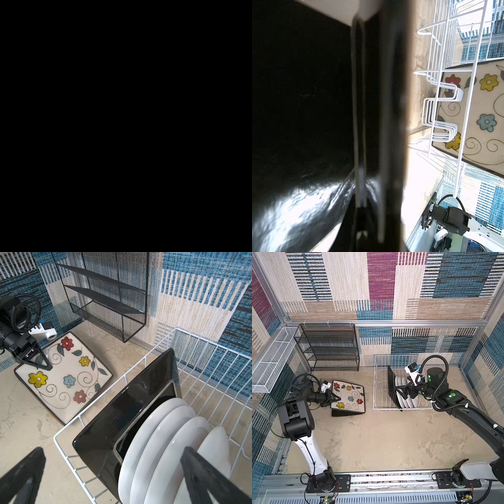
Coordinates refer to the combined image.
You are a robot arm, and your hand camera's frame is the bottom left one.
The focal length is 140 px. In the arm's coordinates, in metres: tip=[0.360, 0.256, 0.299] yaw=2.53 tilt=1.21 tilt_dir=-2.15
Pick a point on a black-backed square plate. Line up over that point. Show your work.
Black-backed square plate: at (132, 409)
Spot straight below the gripper: (120, 487)
Error right in the picture: about 0.023 m
Error up in the picture: about 0.076 m
Picture right, in the arm's axes = (cos(yaw), sin(yaw)) = (cos(2.53), sin(2.53)) = (-0.819, 0.574)
Picture up, in the arm's axes = (-sin(yaw), cos(yaw)) = (-0.574, -0.819)
Move = error right * picture right + error up * picture up = 0.023 * (-0.819, 0.574) + 0.076 * (-0.574, -0.819) = (-0.062, -0.049) m
Target = tip + move = (0.360, 0.256) + (-0.062, -0.049) = (0.298, 0.207) m
Distance to move = sqrt((-0.062)^2 + (-0.049)^2) = 0.079 m
Lined up already (within 0.02 m)? 0.079 >= 0.02, so no
